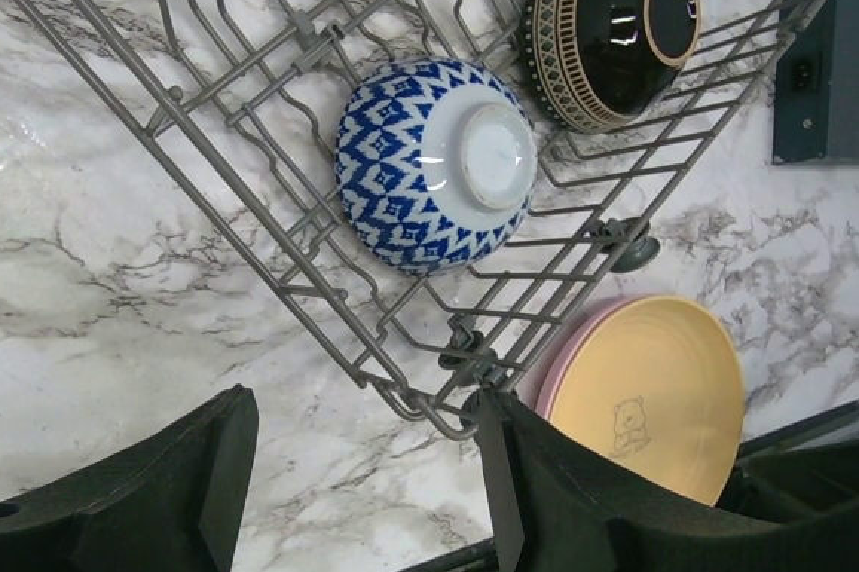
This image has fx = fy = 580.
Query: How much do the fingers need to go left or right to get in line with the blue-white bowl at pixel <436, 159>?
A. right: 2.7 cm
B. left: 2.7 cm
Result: A
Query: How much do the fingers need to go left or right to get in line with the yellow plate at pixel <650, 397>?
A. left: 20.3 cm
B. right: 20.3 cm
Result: B
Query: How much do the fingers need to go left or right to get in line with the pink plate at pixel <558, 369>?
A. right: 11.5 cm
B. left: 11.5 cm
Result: A
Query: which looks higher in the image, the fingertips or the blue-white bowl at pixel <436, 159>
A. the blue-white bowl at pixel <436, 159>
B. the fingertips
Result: A
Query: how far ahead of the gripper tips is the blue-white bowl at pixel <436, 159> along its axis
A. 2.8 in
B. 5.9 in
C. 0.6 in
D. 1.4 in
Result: B
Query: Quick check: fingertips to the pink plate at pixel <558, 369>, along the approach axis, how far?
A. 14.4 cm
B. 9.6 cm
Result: A
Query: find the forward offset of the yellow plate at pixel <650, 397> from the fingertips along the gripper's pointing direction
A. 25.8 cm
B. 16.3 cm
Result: B
